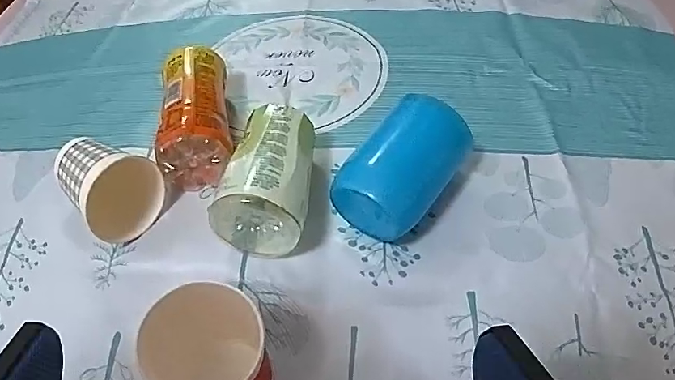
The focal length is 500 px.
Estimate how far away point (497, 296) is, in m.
0.35
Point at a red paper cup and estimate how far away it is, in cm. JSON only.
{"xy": [205, 349], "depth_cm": 28.2}
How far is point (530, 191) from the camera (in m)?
0.40
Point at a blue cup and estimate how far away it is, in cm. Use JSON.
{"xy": [401, 167], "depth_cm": 36.6}
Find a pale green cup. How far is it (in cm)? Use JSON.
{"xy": [265, 179], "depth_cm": 36.7}
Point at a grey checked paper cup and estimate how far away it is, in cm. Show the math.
Pixel: (108, 187)
Endpoints: (76, 208), (151, 157)
Size in pixels = sqrt((151 - 76)**2 + (208 - 157)**2) = 91 px
Physical size ~ 7.7 cm
Depth = focal length * physical size / size in pixels = 500 * 7.7 / 91 = 42.3 cm
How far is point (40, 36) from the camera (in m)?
0.73
